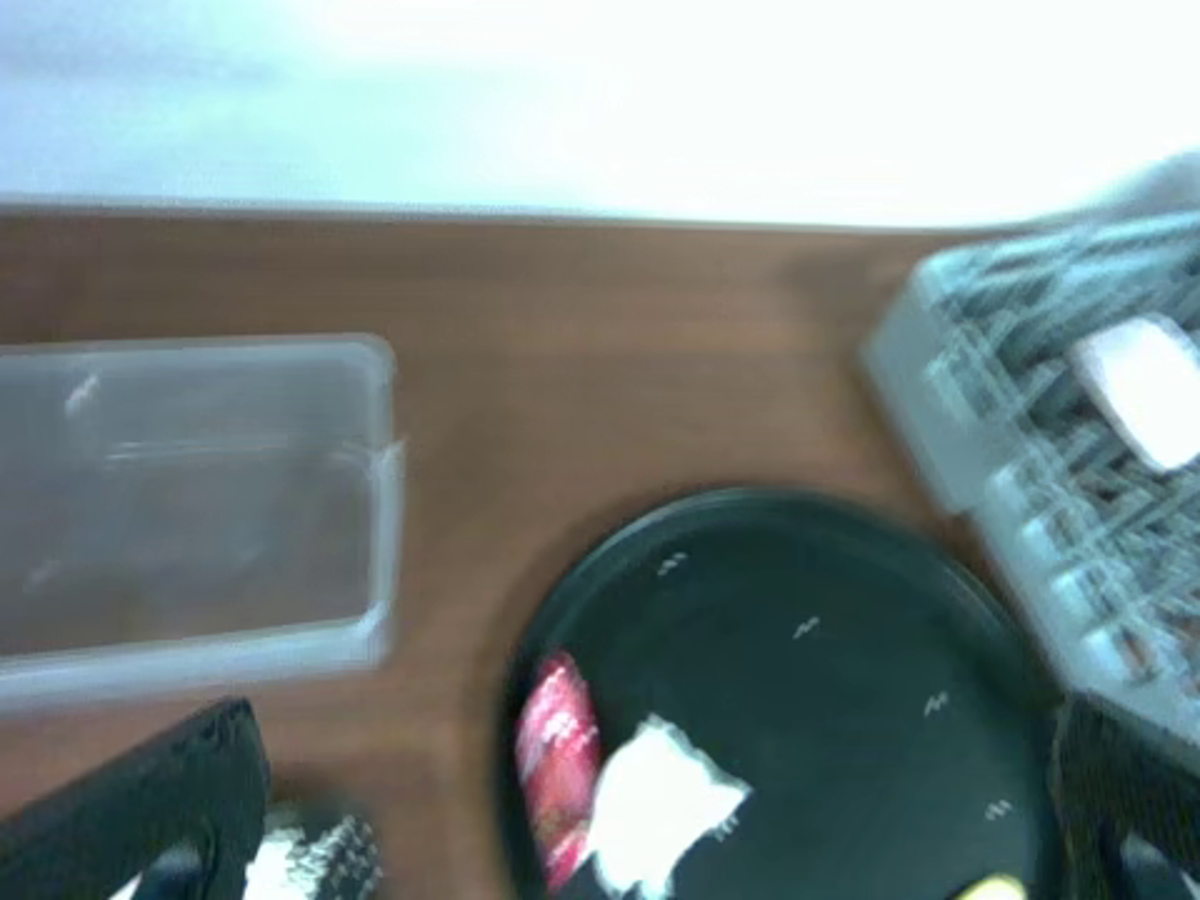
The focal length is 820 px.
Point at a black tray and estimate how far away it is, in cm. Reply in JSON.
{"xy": [876, 716], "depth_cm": 52.3}
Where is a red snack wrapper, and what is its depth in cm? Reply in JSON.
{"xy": [553, 748], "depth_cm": 45.3}
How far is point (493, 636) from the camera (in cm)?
51.3
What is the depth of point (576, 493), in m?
0.57
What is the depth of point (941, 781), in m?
0.51
